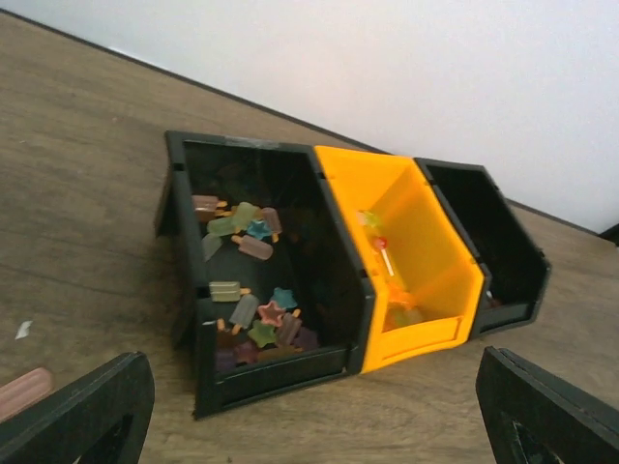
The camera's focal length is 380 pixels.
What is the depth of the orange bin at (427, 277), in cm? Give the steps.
Physical size ≈ 18.3 cm
Edge pixels: (386, 154), (428, 351)
Size in pixels = √((428 - 386)² + (351 - 154)²) = 201 px
Depth = focal length · physical size / size in pixels = 380 · 18.3 / 201 = 34.6 cm
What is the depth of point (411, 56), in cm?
43.4
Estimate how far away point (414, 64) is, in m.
0.442
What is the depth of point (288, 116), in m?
0.496
